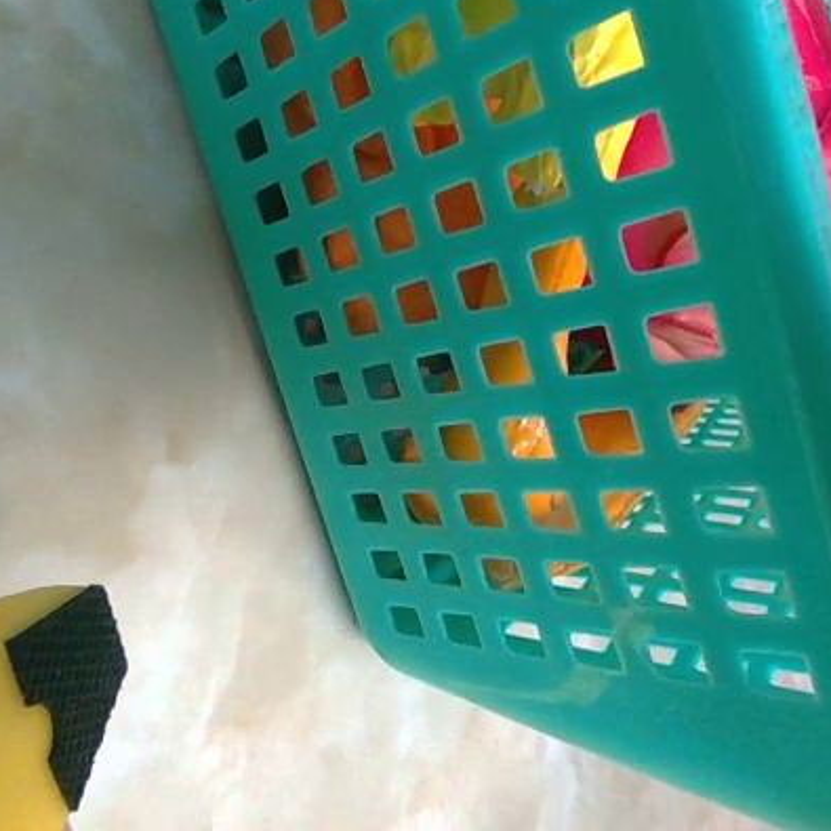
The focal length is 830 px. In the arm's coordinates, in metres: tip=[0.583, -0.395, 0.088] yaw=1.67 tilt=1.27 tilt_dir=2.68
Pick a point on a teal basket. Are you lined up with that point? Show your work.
Teal basket: at (764, 242)
Spot straight below the gripper: (150, 662)
Offset right in the picture ≈ -0.014 m, ignoring height (the point only appears right of the landing spot because of the viewpoint)
Offset up in the picture ≈ 0.033 m
Picture right, in the arm's axes = (cos(yaw), sin(yaw)) = (cos(1.67), sin(1.67)) = (-0.099, 0.995)
Picture up, in the arm's axes = (-sin(yaw), cos(yaw)) = (-0.995, -0.099)
Move = offset right × picture right + offset up × picture up = -0.014 × (-0.099, 0.995) + 0.033 × (-0.995, -0.099) = (-0.031, -0.017) m
Target = tip + move = (0.583, -0.395) + (-0.031, -0.017) = (0.552, -0.412) m
Distance to move = √((-0.031)² + (-0.017)²) = 0.035 m
Lined up (within 0.02 m)? 0.035 ≥ 0.02, so no
